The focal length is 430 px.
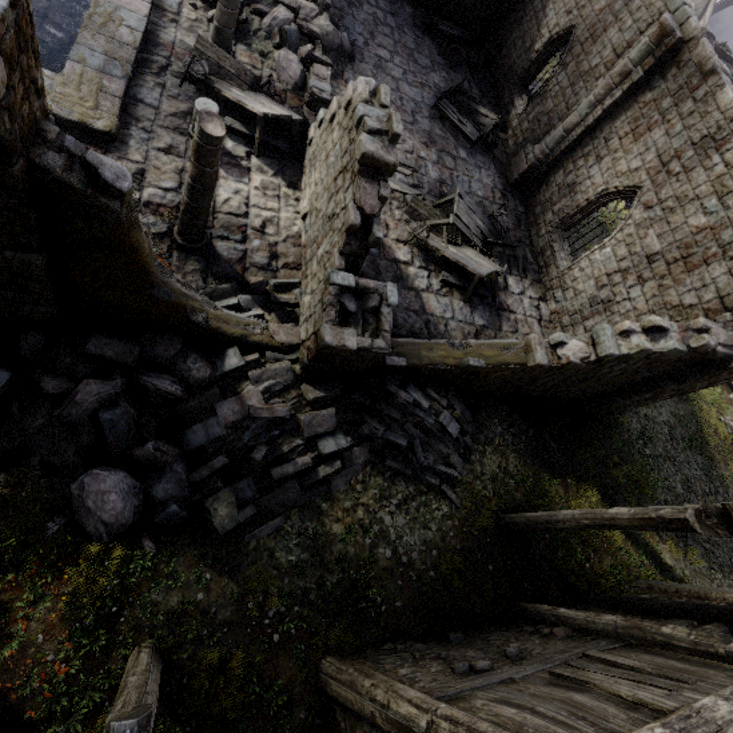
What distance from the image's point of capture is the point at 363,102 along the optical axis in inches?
342

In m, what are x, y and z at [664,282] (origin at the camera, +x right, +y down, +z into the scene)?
(8.58, -2.42, 12.27)

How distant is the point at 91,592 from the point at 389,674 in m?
4.80

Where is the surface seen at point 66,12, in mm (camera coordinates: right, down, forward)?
(-7989, -9406, 11382)

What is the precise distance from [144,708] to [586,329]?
14.8m

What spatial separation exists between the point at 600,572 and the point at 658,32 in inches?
625

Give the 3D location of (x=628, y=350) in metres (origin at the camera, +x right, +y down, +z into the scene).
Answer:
(6.29, -0.38, 10.24)

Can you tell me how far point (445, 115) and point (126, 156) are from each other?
487 inches

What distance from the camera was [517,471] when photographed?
12.1 metres

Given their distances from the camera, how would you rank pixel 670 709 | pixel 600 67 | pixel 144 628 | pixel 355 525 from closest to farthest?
pixel 670 709 < pixel 144 628 < pixel 355 525 < pixel 600 67

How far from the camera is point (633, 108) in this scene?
13886 mm

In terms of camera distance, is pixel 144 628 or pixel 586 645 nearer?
pixel 144 628

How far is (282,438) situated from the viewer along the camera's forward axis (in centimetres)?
856

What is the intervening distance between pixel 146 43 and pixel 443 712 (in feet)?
53.5

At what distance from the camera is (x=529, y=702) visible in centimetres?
527

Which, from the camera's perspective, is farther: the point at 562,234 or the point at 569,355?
the point at 562,234

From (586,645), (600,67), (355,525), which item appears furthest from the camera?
(600,67)

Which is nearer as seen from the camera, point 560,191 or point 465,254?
point 465,254

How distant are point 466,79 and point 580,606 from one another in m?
19.5

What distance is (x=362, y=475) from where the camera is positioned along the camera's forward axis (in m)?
9.66

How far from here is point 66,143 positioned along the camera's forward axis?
198 inches

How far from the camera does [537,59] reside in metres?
18.4

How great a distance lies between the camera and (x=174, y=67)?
12.0 m
